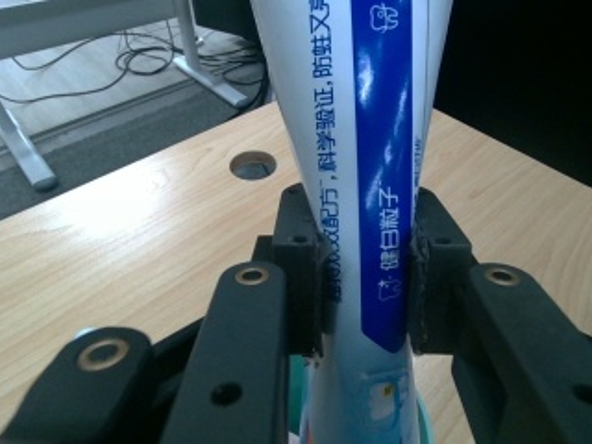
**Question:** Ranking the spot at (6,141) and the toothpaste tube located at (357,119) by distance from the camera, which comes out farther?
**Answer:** spot at (6,141)

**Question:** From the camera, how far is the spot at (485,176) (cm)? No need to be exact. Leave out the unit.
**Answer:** 42

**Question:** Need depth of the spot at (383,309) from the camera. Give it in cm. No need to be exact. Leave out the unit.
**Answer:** 8

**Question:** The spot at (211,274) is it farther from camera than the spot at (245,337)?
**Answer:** yes

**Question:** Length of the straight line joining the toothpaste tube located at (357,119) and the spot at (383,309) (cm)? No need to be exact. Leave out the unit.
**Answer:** 4

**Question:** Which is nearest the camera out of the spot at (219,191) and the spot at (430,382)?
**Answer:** spot at (430,382)

